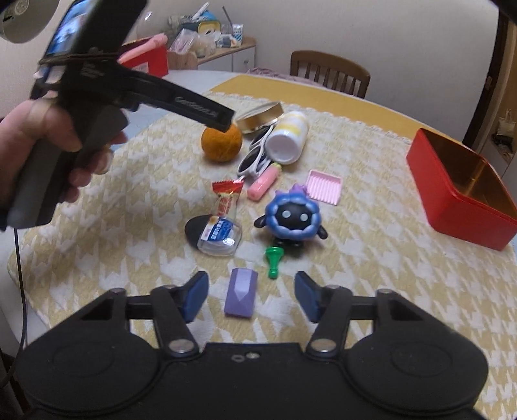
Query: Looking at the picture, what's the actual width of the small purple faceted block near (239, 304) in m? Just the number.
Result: 0.021
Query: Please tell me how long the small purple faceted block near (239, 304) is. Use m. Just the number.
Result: 0.037
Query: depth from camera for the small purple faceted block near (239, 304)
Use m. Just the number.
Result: 0.172
